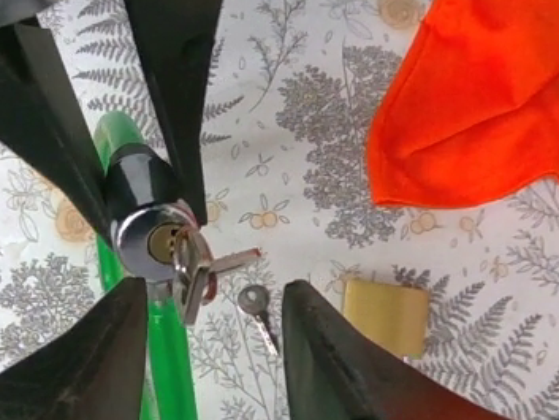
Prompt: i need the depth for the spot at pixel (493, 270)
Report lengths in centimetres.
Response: Estimated at 42.2 centimeters.

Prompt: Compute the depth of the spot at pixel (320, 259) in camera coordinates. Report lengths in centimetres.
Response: Roughly 41.8 centimeters.

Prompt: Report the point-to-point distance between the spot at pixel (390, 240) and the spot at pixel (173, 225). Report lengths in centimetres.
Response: 27.3 centimeters

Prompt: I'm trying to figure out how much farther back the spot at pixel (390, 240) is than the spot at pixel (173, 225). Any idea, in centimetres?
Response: My estimate is 25.7 centimeters.

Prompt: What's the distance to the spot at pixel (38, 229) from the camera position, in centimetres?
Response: It's roughly 41.2 centimeters from the lens.

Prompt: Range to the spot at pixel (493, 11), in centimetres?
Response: I'd say 43.9 centimeters.

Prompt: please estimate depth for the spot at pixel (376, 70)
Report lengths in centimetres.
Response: The depth is 44.7 centimeters.

